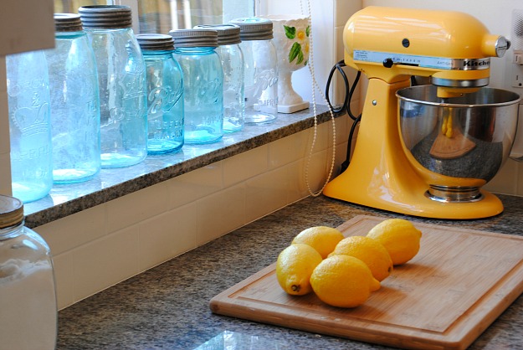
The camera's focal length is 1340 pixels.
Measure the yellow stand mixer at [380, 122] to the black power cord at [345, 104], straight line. About 0.108 m
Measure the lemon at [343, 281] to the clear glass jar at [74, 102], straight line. About 0.470 m
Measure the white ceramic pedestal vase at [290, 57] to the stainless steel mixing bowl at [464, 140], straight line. About 0.358 m
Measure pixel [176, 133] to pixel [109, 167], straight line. About 0.138 m
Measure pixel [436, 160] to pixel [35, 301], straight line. About 0.844 m
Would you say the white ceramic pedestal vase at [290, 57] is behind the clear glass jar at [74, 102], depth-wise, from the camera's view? Yes
